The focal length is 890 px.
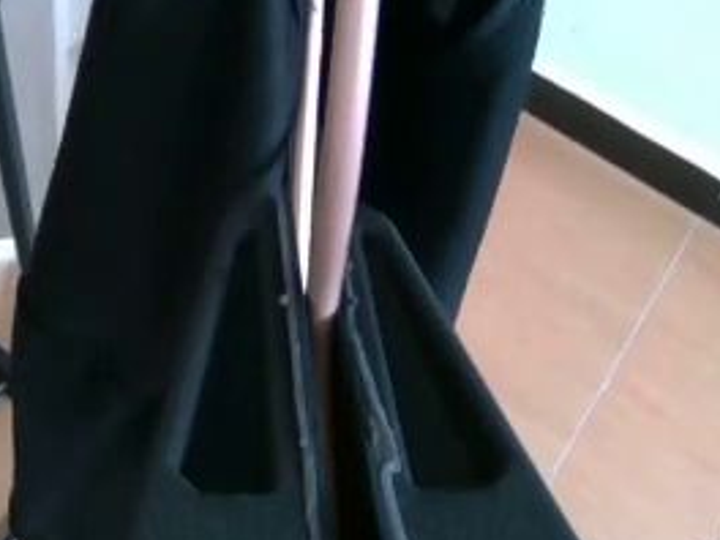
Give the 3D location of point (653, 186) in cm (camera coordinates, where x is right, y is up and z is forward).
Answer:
(51.8, 15.0, 167.9)

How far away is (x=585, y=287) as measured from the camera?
5.068 ft

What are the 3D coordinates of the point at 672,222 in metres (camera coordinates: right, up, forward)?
(0.544, 0.085, 1.659)

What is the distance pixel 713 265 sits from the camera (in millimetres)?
1619

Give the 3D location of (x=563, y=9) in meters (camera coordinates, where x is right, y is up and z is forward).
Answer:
(0.333, 0.438, 1.541)

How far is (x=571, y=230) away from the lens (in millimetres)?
1606

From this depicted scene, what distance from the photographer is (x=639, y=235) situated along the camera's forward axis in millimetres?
1626

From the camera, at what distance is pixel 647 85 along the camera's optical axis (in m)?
1.550

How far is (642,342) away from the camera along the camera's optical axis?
150.5 centimetres

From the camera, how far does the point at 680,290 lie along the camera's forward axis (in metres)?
1.578

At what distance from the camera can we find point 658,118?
5.179 ft

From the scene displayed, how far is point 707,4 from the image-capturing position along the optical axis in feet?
4.589
